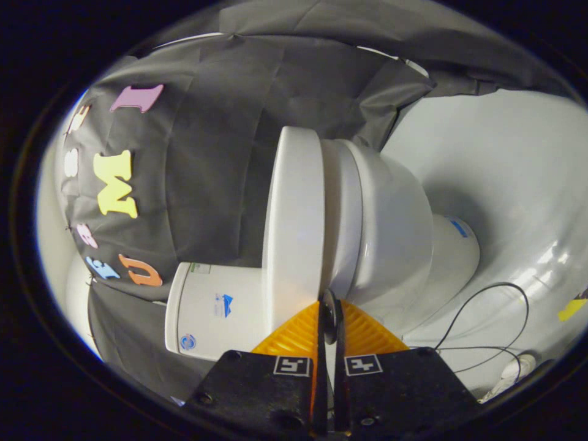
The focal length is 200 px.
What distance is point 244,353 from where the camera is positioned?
0.227ft

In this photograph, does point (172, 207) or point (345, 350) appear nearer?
point (345, 350)

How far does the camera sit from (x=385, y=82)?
1.864ft

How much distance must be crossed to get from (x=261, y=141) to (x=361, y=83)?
1.820ft

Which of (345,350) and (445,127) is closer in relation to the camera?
(345,350)

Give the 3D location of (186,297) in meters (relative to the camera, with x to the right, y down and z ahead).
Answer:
(-0.322, 0.244, 0.460)

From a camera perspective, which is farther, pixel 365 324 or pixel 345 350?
pixel 365 324

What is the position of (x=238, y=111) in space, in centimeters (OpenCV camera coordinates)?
(-27.9, -55.4, 73.6)

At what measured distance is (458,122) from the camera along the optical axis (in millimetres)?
379

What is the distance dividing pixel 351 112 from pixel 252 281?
92.8 centimetres

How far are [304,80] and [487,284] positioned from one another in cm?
104.0

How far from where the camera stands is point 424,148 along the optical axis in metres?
0.553

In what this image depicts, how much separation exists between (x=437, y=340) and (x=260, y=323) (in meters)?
0.496

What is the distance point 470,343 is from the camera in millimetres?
224

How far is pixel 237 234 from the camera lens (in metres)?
1.082

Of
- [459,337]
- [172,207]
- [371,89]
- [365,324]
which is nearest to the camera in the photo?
[365,324]

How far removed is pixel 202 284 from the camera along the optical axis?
1.721ft

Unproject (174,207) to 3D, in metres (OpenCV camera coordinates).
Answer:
(-0.630, -0.079, 0.888)

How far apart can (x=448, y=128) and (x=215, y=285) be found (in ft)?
3.090

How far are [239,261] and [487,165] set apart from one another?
1.302 meters

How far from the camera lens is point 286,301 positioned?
141 mm

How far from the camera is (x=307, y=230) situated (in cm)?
13.8

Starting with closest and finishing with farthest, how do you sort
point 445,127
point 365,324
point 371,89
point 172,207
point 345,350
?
point 345,350 → point 365,324 → point 445,127 → point 371,89 → point 172,207
